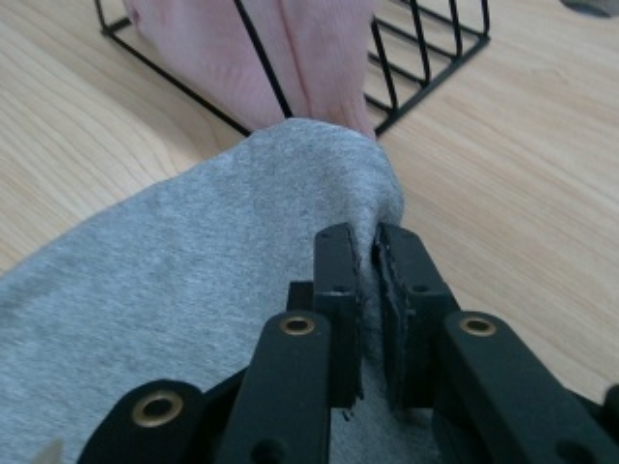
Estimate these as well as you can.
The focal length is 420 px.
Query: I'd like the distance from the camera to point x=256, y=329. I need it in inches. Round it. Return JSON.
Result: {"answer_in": 6}
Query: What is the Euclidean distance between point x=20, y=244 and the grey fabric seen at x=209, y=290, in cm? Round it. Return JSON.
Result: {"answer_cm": 9}
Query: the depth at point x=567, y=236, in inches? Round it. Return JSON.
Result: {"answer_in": 7}
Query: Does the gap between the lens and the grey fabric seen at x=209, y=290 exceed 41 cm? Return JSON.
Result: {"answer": false}
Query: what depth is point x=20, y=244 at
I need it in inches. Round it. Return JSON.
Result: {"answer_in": 8}
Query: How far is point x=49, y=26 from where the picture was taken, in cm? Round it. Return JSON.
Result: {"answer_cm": 29}
